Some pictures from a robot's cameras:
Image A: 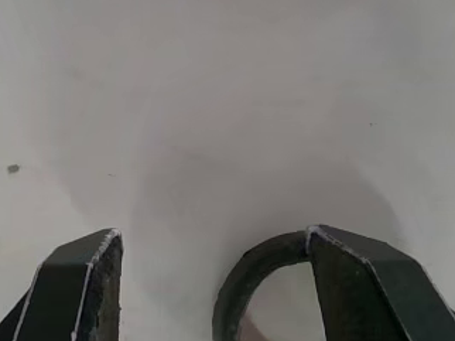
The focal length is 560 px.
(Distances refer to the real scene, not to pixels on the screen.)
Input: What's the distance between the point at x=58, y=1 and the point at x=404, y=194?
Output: It comes to 75 mm.
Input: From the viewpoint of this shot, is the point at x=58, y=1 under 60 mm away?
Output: no
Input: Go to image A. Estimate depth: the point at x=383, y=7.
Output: That's 113 mm.
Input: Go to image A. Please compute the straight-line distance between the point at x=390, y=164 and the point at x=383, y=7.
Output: About 30 mm apart.
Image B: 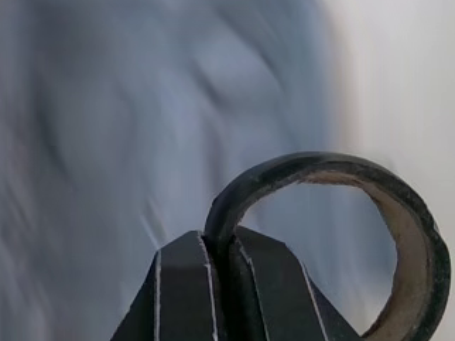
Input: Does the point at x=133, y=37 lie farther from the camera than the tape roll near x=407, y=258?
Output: yes
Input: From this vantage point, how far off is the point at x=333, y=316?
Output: Estimated at 70 mm.
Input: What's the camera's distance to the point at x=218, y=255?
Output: 86 mm from the camera.
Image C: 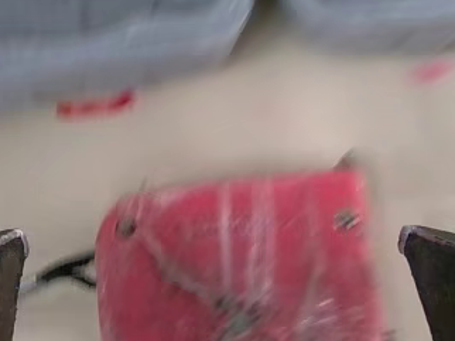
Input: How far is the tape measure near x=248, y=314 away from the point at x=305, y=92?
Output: Around 52 mm, point to point.
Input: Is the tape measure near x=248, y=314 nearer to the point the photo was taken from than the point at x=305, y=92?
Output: yes
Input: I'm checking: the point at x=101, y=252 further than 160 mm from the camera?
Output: no
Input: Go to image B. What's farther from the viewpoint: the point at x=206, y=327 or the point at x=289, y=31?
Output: I'd go with the point at x=289, y=31.
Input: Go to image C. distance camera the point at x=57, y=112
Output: Depth: 119 mm.
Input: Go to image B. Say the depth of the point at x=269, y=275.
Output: Looks like 74 mm.
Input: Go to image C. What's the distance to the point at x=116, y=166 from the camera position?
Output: I'd estimate 116 mm.
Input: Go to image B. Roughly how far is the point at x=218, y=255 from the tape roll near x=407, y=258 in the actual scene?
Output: That's roughly 38 mm.
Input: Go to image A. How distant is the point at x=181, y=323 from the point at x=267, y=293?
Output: approx 19 mm
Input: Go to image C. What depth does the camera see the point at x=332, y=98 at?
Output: Depth: 125 mm.
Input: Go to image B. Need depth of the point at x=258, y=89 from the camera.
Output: Roughly 201 mm.
